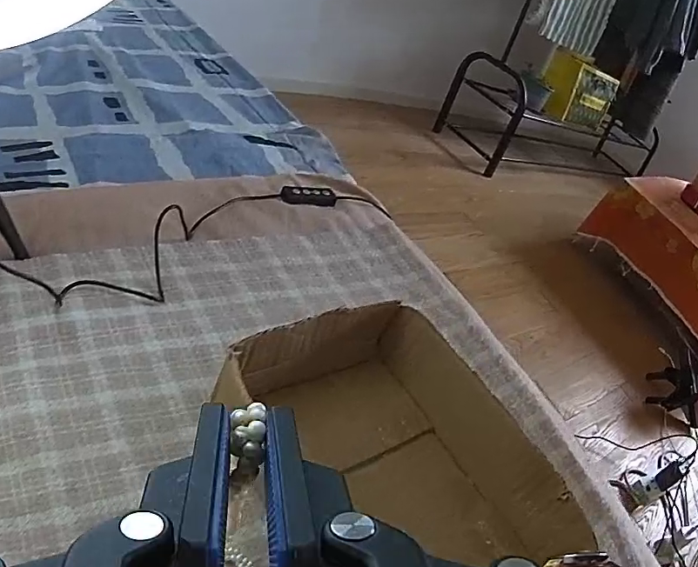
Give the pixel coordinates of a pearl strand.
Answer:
(247, 429)

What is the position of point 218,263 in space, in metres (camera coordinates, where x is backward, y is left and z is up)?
(-0.486, 0.120, 0.018)

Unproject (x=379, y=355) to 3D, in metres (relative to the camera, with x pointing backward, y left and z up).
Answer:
(-0.452, -0.027, -0.060)

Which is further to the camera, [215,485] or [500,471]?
[500,471]

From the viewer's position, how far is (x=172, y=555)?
2.80 inches

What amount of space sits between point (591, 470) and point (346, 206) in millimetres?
410

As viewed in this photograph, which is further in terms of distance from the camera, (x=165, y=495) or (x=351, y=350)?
(x=351, y=350)

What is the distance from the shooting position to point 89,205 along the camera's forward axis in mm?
481

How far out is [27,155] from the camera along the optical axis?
53.8cm

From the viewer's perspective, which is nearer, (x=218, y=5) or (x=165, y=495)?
(x=165, y=495)

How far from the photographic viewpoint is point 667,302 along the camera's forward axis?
58.00 inches

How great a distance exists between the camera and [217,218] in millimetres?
539

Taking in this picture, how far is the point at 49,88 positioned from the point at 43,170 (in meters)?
0.262

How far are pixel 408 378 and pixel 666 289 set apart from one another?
141.2 centimetres

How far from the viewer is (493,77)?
2048 mm

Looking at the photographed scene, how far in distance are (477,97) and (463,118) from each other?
0.425 ft

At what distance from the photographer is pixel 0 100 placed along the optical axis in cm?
61.8

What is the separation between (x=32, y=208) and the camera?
44.6 cm
